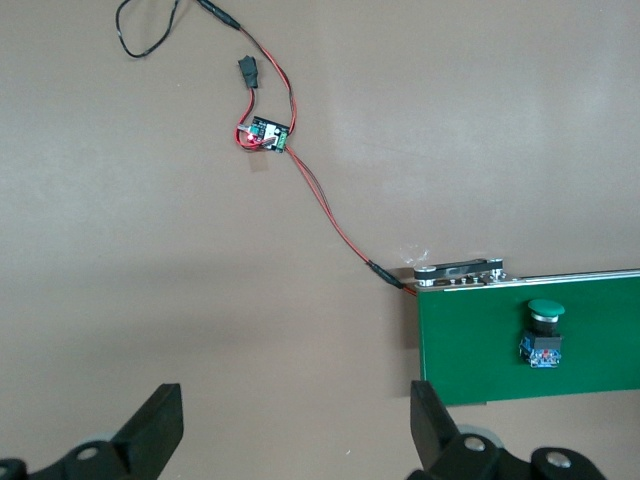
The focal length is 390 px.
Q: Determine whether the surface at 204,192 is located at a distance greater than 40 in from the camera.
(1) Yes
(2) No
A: (2)
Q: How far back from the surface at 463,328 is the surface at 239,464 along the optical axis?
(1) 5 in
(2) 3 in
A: (2)
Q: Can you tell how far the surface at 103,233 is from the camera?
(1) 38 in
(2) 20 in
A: (2)
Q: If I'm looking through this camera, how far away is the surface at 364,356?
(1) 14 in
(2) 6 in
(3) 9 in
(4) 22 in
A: (4)
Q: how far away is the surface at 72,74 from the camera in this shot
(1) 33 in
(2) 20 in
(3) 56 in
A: (2)
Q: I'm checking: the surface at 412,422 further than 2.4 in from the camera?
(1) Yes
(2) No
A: (1)
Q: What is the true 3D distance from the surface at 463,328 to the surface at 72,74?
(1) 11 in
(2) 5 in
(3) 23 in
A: (3)
